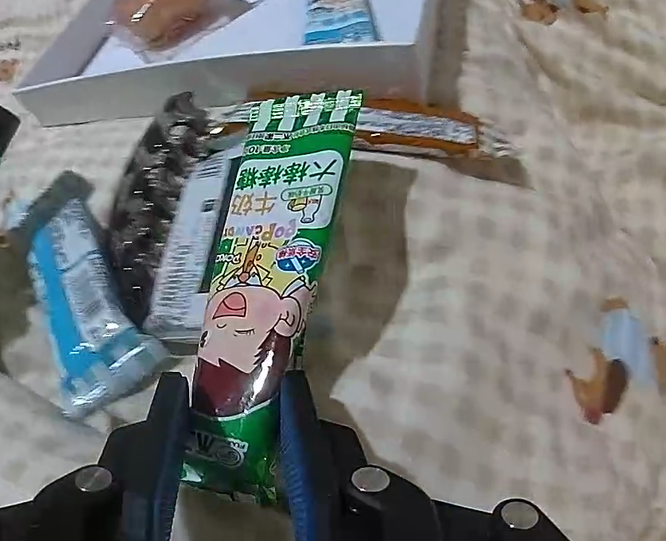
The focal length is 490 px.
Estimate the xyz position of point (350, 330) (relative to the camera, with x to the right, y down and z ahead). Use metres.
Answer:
(0.006, 0.018, 0.150)

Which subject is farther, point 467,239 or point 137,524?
point 467,239

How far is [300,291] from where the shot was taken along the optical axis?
12.6 cm

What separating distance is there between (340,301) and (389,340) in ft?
0.070

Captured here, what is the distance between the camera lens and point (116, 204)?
20.0 centimetres

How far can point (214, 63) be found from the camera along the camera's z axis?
8.40 inches

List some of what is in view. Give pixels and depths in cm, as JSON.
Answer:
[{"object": "blue candy packet", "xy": [338, 3], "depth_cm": 25.8}, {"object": "wrapped bun", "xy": [163, 15], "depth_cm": 27.7}]

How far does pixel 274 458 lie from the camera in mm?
117

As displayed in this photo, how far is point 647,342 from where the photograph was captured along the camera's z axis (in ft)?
0.593

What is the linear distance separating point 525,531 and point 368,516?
27 millimetres

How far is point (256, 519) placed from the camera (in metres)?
0.115

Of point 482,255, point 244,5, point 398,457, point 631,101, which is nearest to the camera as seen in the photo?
point 398,457

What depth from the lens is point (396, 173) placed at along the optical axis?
0.617 feet

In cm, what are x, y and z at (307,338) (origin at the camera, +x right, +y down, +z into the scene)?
(-0.8, 2.1, 15.1)

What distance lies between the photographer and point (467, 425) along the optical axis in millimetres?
135

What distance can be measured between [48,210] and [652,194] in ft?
0.994

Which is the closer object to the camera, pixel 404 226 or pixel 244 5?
pixel 404 226

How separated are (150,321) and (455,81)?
173 mm
